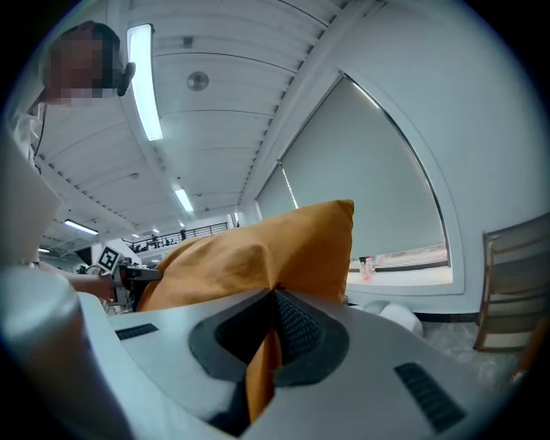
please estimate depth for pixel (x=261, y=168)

262.4 centimetres

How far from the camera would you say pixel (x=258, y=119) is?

167.8 centimetres

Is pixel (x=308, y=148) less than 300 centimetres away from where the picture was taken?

Yep

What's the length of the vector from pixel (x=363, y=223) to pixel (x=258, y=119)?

206.2 centimetres

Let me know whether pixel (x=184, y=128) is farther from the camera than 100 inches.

Nope

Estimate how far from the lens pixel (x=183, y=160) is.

189.3 centimetres

